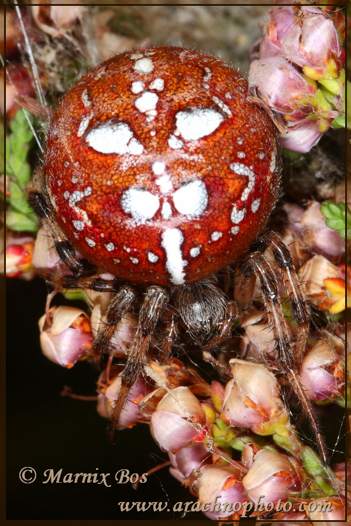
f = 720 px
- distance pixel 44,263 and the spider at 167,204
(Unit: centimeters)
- Around 1.1 centimeters.
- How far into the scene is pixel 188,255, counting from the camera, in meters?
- It's 0.036 meters away.
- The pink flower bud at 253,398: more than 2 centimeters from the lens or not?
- Yes
